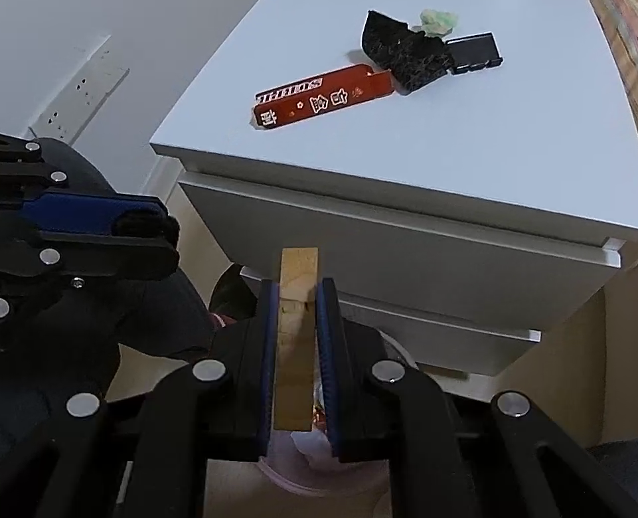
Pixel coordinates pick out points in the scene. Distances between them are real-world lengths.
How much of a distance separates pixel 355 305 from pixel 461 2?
32.0 cm

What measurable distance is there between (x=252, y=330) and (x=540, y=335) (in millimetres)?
374

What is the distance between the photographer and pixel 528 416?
2.75 inches

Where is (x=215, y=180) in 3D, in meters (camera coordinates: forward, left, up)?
(0.299, 0.078, 0.058)

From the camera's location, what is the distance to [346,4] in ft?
1.06

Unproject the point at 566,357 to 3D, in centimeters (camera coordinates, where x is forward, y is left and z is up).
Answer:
(56.9, -40.3, -17.6)

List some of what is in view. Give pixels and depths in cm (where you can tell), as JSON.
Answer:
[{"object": "tan flat strip", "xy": [298, 266], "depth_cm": 13.5}, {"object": "pink bin", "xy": [332, 477]}]

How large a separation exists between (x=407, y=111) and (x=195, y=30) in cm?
82.9

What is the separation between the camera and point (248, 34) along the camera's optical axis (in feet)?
1.05

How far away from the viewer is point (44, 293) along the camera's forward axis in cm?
10.6

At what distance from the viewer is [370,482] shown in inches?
15.18

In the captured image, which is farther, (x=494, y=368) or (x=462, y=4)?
(x=494, y=368)

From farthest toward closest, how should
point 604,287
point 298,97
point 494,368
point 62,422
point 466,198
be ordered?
point 604,287 → point 494,368 → point 298,97 → point 466,198 → point 62,422

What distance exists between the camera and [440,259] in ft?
0.94

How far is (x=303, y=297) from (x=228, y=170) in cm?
17.8

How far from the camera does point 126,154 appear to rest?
2.399ft

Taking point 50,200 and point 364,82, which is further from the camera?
point 364,82

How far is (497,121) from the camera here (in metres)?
0.23
